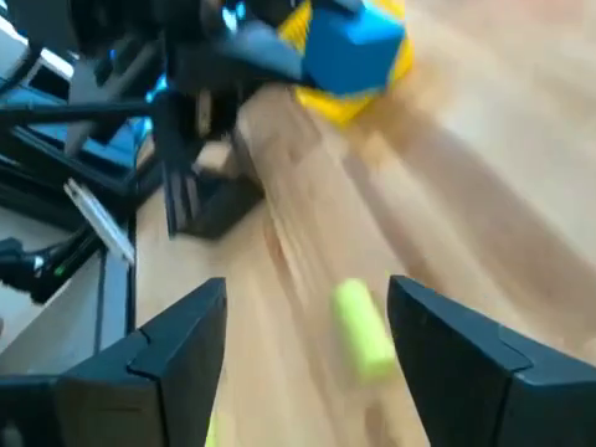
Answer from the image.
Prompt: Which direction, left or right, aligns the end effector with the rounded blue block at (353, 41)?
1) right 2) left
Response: 1

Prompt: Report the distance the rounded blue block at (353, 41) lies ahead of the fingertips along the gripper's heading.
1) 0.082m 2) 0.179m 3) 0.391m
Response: 1

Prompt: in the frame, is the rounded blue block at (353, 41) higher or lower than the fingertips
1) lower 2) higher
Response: 2

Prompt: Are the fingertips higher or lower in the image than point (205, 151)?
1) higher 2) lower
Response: 2

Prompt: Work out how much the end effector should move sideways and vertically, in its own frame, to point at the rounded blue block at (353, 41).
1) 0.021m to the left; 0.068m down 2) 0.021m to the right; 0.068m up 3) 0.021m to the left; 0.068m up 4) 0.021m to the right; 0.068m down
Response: 2

